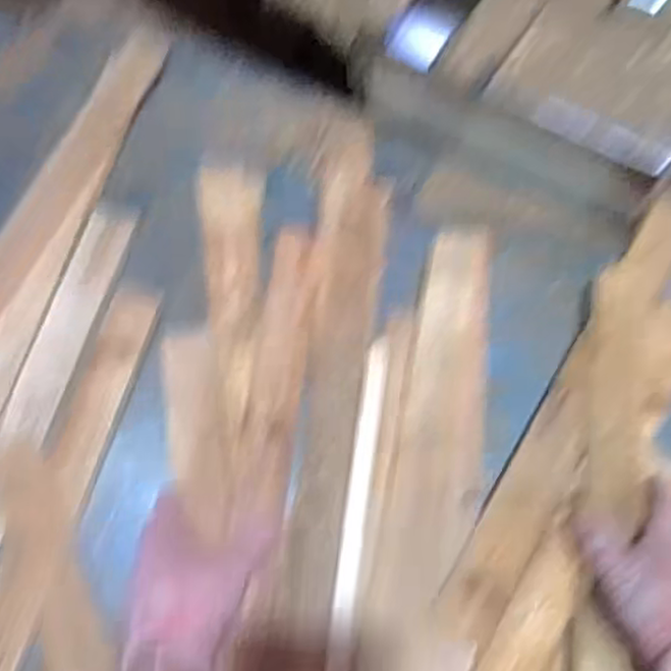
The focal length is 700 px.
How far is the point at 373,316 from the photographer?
0.673 m

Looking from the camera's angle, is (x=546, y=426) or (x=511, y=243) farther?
(x=511, y=243)

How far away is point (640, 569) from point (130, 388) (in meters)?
0.479

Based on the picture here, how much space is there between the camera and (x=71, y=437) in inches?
25.88

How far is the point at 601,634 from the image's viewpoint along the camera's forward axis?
0.520 metres

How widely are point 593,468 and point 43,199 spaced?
2.072ft

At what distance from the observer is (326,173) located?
0.785 meters

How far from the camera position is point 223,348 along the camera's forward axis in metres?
0.662

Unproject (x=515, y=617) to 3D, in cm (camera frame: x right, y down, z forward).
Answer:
(14.4, 22.6, 54.2)

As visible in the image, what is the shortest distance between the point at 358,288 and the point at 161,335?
203mm

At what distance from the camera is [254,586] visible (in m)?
0.554

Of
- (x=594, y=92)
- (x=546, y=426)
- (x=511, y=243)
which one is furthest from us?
(x=511, y=243)

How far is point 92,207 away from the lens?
0.781 m

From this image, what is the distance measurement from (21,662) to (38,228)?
1.417 feet

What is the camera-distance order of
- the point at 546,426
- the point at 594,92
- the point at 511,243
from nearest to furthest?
1. the point at 546,426
2. the point at 594,92
3. the point at 511,243

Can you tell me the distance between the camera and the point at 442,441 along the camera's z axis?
612 millimetres

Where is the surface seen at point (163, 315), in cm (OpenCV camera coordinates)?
(-17.3, -1.8, 71.4)

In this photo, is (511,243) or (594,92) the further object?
(511,243)

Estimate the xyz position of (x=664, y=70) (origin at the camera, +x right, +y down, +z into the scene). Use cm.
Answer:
(32.1, -25.5, 68.0)

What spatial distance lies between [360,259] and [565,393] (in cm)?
23.8

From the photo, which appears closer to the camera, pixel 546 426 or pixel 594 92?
pixel 546 426

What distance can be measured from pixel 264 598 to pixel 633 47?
627 millimetres

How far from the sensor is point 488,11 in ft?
2.374
